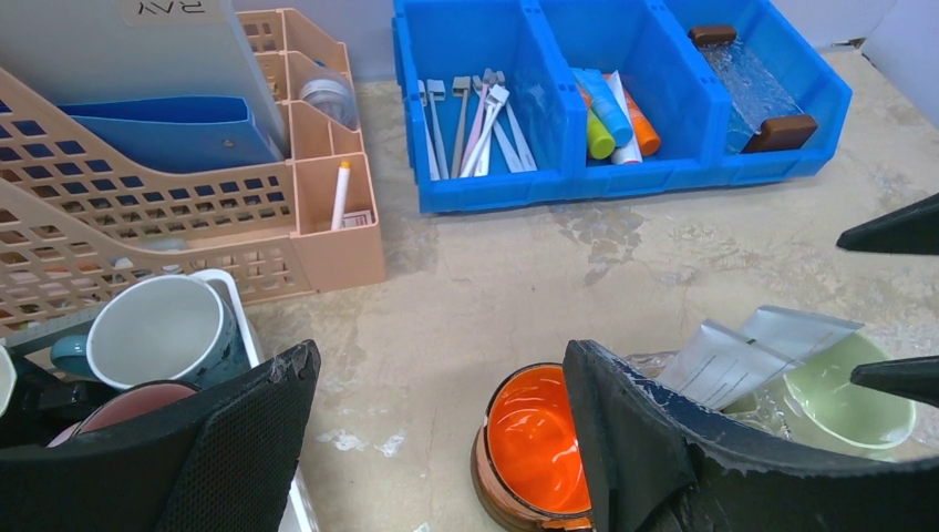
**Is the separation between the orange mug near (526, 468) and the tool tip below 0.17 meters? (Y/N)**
N

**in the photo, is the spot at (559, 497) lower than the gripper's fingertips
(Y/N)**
Y

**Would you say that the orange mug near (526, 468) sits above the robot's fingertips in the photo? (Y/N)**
N

